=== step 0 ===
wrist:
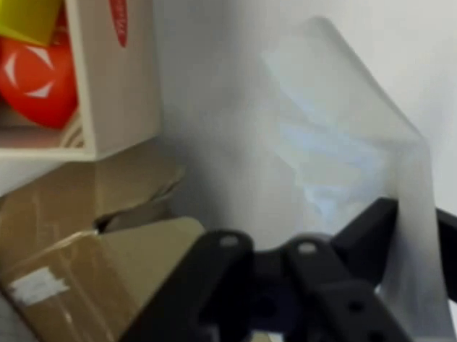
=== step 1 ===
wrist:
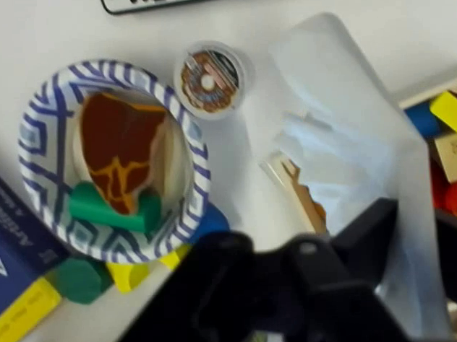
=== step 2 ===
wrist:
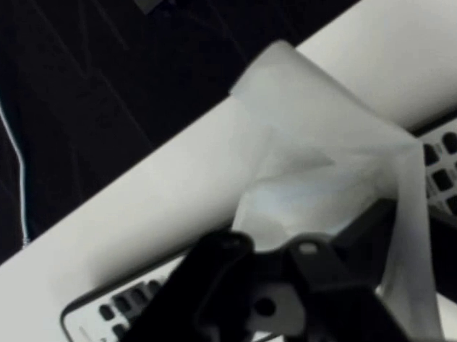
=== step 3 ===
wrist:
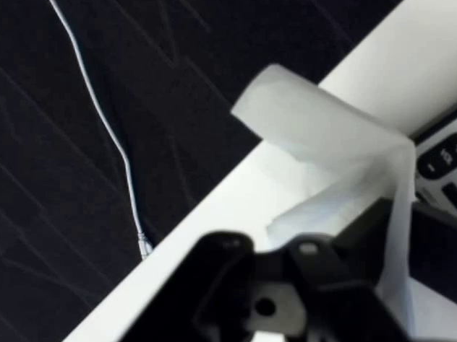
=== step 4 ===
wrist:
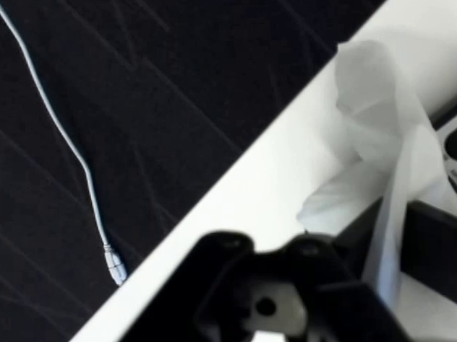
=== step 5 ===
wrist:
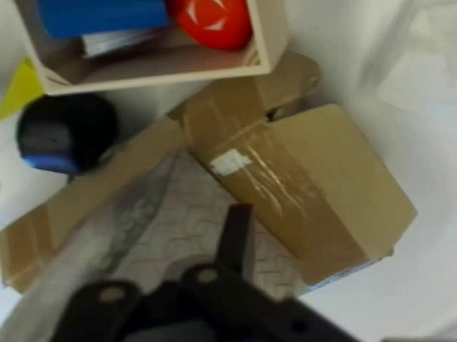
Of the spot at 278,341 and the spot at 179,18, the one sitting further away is the spot at 179,18.
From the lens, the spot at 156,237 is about 245 mm away.
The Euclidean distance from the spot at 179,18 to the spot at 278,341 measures 223 mm.
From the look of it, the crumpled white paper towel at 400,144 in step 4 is 152 mm from the camera.
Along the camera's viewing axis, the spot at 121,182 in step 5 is 347 mm out.
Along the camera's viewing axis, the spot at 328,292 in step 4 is 98 mm out.
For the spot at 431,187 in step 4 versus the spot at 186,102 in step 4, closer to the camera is the spot at 431,187 in step 4.
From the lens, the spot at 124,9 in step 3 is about 1071 mm away.
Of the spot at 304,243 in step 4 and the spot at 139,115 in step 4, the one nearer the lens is the spot at 304,243 in step 4.
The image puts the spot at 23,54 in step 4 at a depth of 1097 mm.
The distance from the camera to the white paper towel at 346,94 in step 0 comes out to 162 mm.
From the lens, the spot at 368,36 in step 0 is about 212 mm away.
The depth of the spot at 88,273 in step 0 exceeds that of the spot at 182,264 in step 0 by 98 mm.
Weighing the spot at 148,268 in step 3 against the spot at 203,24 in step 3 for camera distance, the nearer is the spot at 148,268 in step 3.
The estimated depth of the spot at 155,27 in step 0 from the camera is 236 mm.
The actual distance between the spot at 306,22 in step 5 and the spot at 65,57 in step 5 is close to 138 mm.
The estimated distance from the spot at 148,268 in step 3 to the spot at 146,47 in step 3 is 876 mm.
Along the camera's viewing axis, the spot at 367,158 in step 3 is 162 mm out.
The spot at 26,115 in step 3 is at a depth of 1257 mm.
